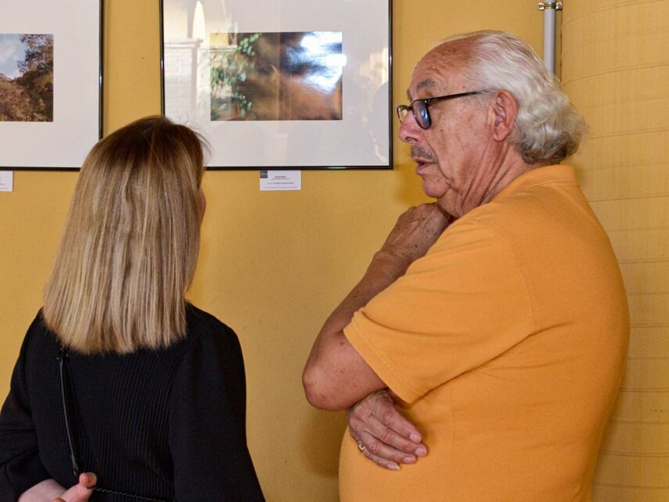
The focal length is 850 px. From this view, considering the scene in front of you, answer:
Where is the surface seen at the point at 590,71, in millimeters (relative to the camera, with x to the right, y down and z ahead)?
(632, -443, 2126)

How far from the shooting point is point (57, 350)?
1.49 metres

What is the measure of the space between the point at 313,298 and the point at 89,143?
806 mm

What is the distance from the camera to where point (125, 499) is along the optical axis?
1425 mm

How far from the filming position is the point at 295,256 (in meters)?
2.52

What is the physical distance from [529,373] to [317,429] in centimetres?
129

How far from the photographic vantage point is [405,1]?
8.21 feet

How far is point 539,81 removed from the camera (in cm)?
151

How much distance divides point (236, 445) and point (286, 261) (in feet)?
3.78

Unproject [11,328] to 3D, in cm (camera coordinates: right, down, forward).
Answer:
(-98, 23, 251)

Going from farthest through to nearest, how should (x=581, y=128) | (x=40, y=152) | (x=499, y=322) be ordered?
(x=40, y=152), (x=581, y=128), (x=499, y=322)

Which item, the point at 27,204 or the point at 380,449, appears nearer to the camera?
the point at 380,449

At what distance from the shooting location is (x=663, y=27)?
2.01 m

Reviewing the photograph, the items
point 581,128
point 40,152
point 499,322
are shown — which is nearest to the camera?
point 499,322

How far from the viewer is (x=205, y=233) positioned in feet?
8.26

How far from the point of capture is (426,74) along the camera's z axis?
5.16 ft

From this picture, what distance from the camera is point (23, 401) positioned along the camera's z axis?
5.25 feet

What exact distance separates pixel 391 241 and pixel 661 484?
92 cm

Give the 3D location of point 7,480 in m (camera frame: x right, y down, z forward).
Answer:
(-0.61, 0.43, 1.56)

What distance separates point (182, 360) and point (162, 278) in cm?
14

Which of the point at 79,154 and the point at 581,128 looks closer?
the point at 581,128

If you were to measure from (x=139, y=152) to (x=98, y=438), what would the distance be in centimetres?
50

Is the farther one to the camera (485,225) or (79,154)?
(79,154)
